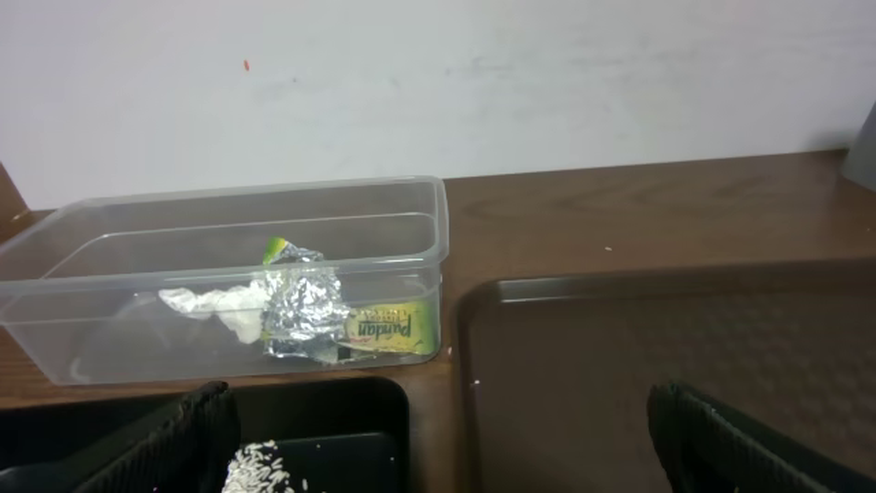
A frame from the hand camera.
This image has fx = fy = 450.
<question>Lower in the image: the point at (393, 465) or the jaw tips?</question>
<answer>the point at (393, 465)</answer>
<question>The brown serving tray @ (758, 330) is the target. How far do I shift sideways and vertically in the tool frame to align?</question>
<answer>right 0.240 metres; down 0.131 metres</answer>
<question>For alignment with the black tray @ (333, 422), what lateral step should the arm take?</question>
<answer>left 0.067 metres</answer>
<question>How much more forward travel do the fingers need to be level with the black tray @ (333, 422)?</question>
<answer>about 0.130 metres</answer>
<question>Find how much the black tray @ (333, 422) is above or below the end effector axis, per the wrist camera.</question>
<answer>down 0.147 metres</answer>
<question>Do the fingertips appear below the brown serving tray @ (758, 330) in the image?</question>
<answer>yes</answer>
